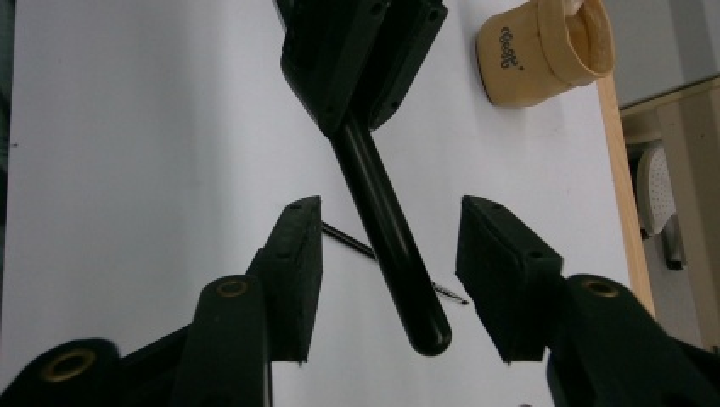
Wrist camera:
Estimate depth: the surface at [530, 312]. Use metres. approximately 0.071 m
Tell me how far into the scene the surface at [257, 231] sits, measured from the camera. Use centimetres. approximately 20.0 cm
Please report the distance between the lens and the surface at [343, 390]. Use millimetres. approximately 211 mm
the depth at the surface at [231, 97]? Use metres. approximately 0.204 m
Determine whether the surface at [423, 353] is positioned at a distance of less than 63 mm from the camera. nope
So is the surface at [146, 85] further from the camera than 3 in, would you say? yep
